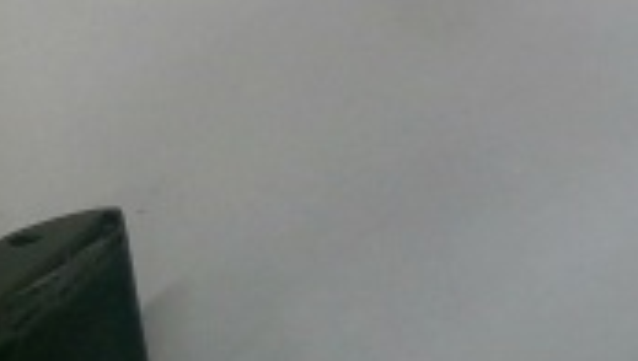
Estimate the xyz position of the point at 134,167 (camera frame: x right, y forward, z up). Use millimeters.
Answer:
(-24, 116, 1)

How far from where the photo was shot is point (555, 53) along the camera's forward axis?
116mm

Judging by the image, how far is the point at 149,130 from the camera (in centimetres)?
11.9

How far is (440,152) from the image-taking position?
0.11 meters

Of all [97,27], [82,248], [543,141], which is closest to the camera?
[82,248]

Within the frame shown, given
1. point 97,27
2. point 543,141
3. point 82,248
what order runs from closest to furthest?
point 82,248
point 543,141
point 97,27

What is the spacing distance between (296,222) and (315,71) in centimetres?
2.4

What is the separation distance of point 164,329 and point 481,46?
59 mm

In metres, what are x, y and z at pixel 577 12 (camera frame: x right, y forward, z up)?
(0.039, 0.119, 0.026)

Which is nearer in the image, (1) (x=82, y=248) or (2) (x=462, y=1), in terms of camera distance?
(1) (x=82, y=248)

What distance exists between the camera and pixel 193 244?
109mm

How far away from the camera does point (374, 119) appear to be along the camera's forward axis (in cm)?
11.4

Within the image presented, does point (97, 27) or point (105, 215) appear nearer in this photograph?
point (105, 215)

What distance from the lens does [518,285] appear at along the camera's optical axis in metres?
0.10

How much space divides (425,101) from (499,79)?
0.01 m

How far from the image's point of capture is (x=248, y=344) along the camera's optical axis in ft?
0.33

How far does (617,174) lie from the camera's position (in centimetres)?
10.5

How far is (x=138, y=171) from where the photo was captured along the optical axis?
11.5 cm

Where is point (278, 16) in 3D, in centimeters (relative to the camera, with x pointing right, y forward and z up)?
(-0.5, 12.6, 2.4)

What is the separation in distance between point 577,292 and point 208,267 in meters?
0.05

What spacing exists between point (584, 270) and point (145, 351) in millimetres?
55
